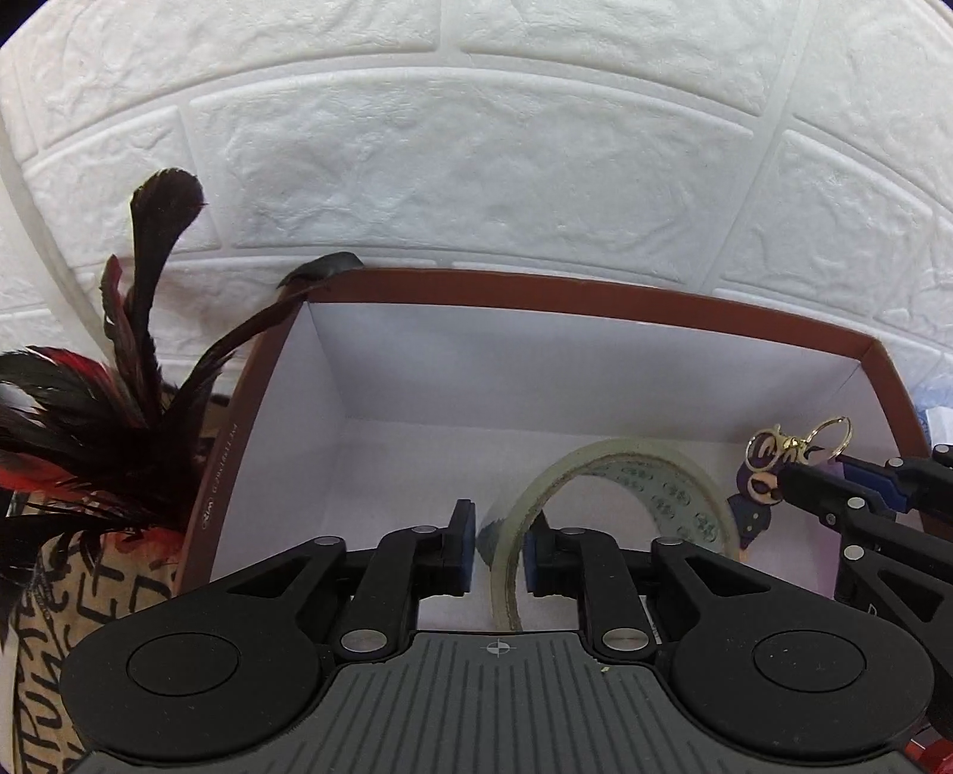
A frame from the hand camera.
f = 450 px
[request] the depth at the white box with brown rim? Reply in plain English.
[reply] Estimated at 23 centimetres.
